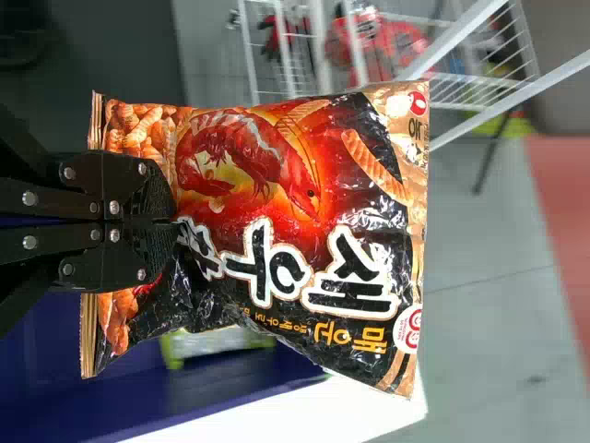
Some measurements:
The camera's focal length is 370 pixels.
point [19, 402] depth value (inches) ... 13.0
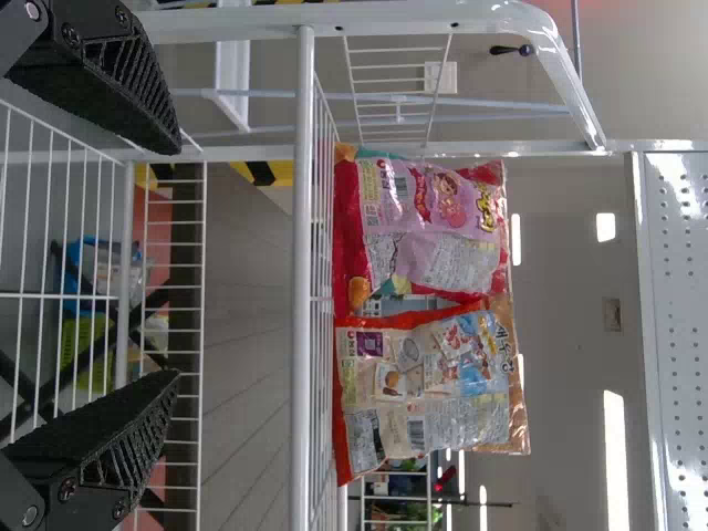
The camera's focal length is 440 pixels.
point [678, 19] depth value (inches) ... 58.0
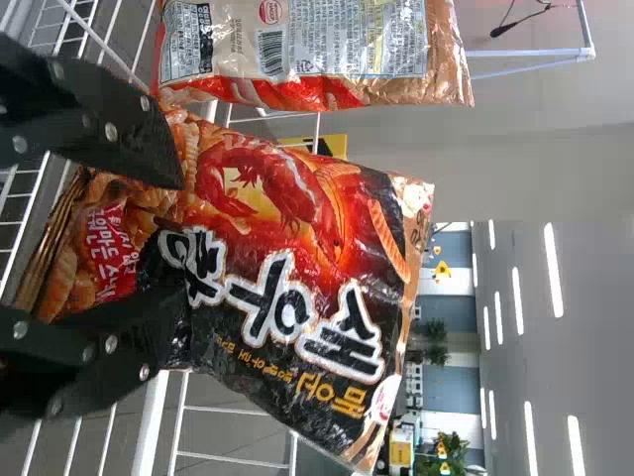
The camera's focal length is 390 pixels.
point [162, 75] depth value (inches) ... 9.3
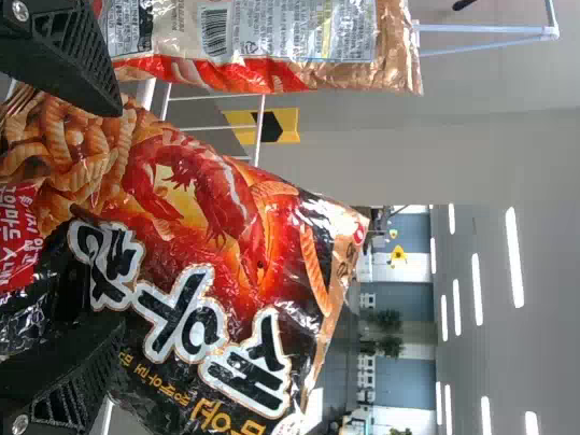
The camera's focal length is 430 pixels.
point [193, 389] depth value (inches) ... 7.4
